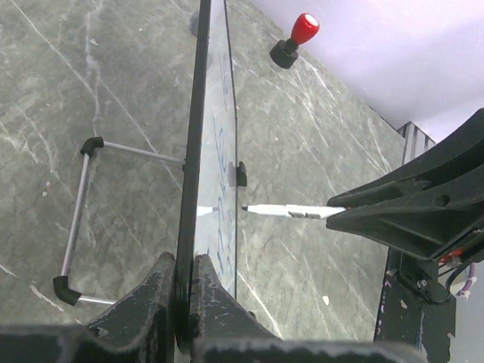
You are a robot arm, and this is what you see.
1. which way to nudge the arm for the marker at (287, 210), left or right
right
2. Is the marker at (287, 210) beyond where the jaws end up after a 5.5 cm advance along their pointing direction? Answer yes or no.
yes
